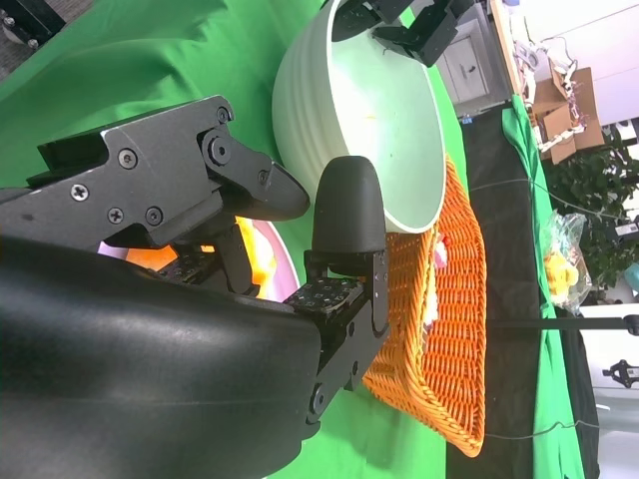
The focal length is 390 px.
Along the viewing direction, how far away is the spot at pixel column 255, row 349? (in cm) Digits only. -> 8.7
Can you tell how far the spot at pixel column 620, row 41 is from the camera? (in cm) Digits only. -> 195.8
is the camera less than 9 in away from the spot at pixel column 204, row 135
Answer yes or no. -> Yes.
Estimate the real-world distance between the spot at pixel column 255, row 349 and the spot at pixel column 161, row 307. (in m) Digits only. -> 0.024
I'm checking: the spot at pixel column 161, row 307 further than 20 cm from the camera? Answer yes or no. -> No.
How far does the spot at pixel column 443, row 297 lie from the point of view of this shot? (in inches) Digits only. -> 19.1
